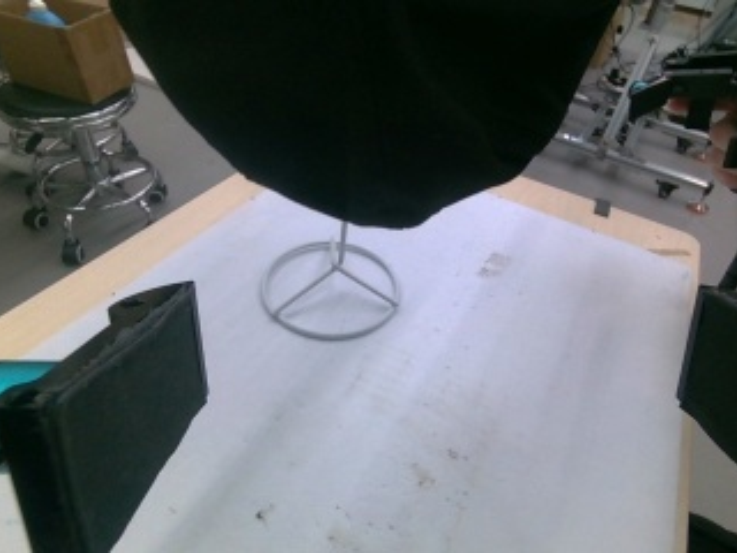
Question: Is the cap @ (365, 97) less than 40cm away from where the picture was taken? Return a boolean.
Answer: True

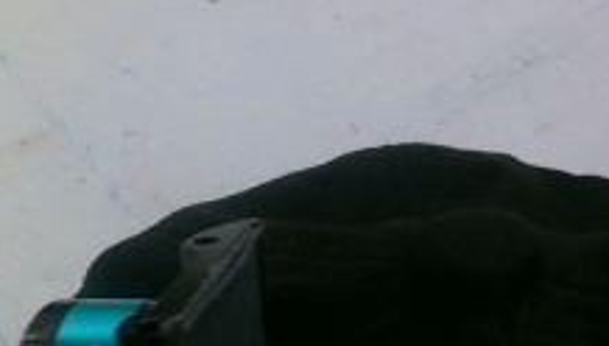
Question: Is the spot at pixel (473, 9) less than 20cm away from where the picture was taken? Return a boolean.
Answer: False

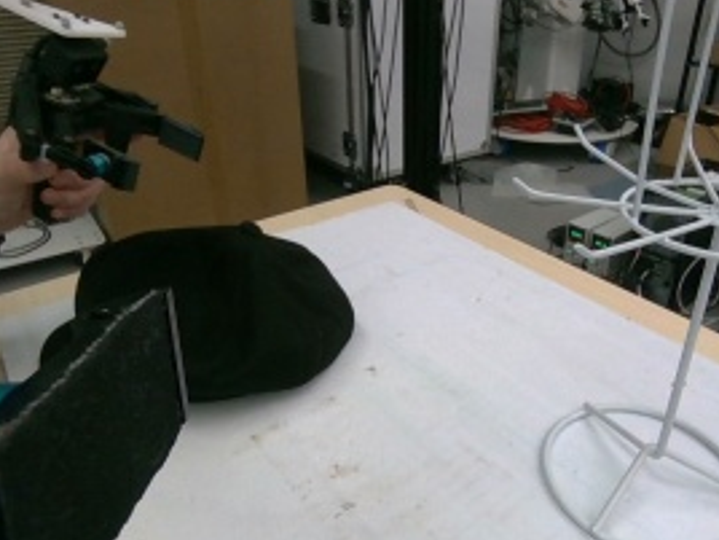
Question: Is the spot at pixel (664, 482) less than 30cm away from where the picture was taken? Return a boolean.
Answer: False

